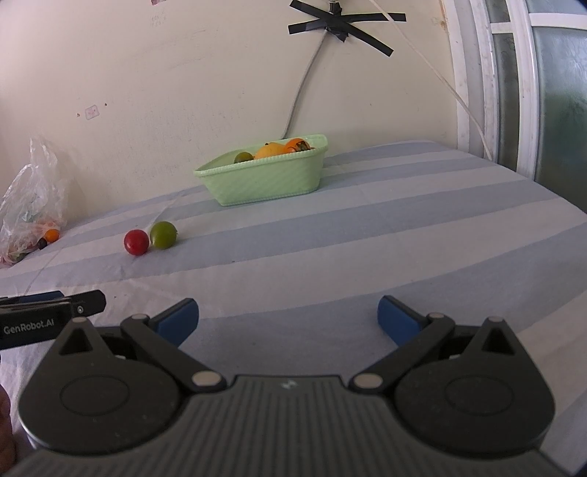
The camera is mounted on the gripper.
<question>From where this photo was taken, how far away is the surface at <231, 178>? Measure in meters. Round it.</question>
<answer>0.31 meters</answer>
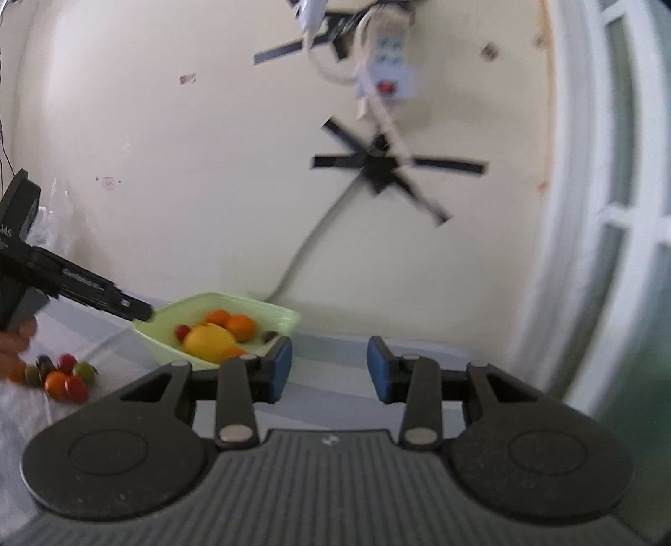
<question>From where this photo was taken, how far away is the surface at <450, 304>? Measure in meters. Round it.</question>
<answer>0.42 meters</answer>
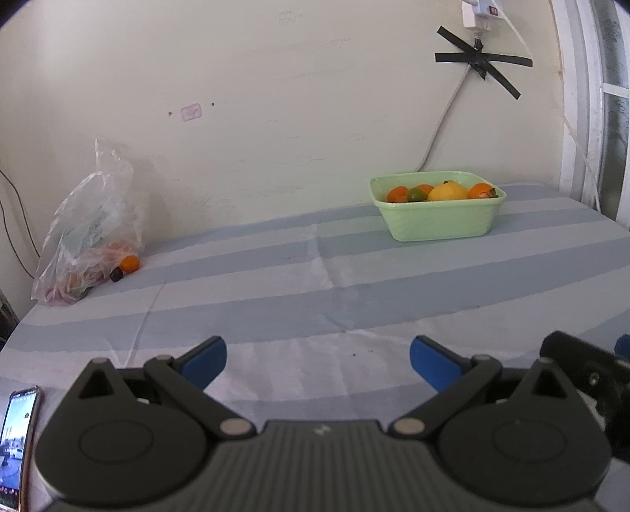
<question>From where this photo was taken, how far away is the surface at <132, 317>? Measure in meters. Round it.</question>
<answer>0.29 meters</answer>
